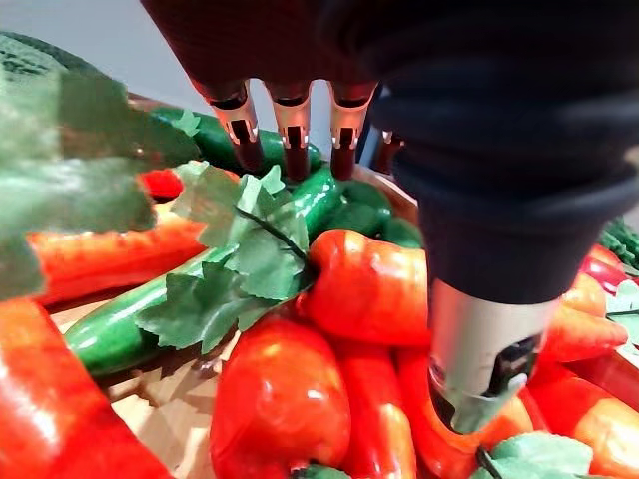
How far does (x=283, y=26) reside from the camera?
0.219ft

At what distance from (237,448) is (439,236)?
0.265ft

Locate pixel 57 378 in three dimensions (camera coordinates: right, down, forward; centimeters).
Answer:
(-8.7, 4.2, 9.6)

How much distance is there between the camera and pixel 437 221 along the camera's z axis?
0.06 meters

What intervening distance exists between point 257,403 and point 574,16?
103 millimetres

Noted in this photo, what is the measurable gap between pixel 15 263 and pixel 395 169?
0.09m

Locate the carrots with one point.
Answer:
(368, 289)

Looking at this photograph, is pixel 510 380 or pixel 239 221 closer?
pixel 510 380

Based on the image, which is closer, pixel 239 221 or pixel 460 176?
pixel 460 176

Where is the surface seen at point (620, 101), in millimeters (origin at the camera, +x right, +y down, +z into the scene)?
(41, -21, 42)

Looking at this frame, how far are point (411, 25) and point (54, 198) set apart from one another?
0.08m

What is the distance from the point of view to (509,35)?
0.04 meters

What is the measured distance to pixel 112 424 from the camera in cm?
9.6

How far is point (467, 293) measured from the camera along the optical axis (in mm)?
66

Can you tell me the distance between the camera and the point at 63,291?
0.471ft

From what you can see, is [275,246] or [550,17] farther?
[275,246]

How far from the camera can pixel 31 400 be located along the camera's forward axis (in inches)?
3.44

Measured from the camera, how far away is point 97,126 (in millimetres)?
70
